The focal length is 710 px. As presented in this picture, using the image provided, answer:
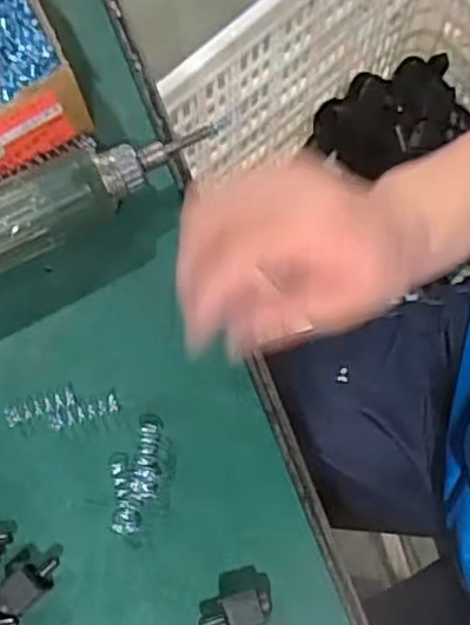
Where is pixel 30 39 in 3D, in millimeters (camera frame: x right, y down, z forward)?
(-123, -159, 460)

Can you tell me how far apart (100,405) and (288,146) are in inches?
37.63

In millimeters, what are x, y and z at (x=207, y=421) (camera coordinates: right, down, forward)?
(-15, 61, 389)

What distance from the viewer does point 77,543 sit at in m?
0.37

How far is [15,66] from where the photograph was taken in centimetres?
46.1

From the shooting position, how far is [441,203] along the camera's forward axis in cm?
36.6

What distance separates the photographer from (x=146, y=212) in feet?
1.43

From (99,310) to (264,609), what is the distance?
19.2cm

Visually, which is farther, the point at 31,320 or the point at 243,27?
the point at 243,27

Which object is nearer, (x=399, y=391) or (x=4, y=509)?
(x=4, y=509)

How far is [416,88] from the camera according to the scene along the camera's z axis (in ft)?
4.37

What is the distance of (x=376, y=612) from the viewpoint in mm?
477

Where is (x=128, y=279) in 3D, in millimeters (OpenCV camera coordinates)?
(-62, -17, 423)

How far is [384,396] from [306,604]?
0.607 ft

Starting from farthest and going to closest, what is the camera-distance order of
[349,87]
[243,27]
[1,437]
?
1. [349,87]
2. [243,27]
3. [1,437]

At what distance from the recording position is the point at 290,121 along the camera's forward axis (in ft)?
4.01

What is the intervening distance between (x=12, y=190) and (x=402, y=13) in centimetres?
103.6

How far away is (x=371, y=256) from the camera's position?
1.090 feet

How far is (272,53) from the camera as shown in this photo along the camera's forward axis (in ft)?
3.43

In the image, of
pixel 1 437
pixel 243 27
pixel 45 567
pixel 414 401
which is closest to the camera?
pixel 45 567

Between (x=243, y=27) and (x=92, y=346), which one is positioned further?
(x=243, y=27)

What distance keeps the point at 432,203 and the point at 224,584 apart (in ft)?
0.72

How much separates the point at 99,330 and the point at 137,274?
0.131 ft
